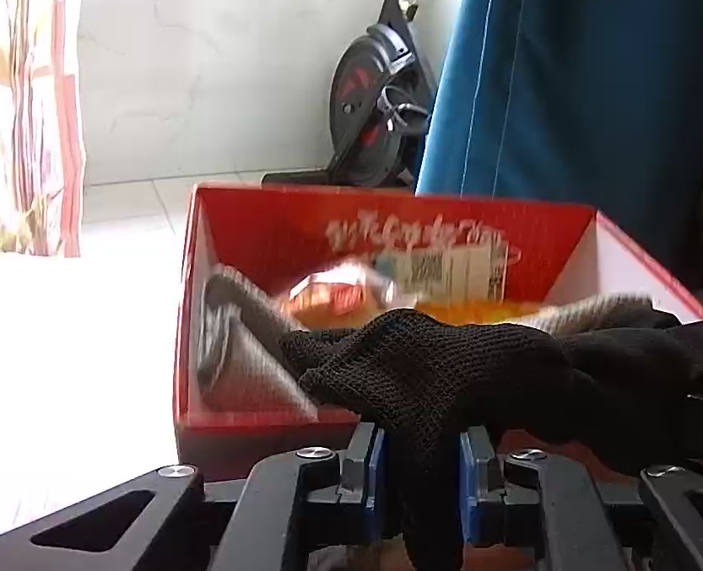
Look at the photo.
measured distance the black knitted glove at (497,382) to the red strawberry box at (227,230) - 315 mm
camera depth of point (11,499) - 318 mm
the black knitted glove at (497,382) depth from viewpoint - 139 mm
